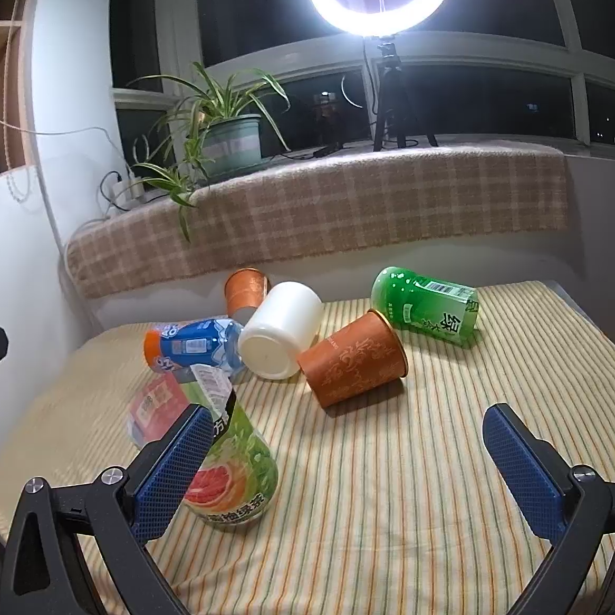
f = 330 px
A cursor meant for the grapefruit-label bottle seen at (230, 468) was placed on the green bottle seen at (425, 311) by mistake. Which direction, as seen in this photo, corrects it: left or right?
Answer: left
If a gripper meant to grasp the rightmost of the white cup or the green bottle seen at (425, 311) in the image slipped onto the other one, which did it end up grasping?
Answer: the white cup
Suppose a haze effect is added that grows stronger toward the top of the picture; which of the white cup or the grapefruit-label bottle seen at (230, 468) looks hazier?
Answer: the white cup
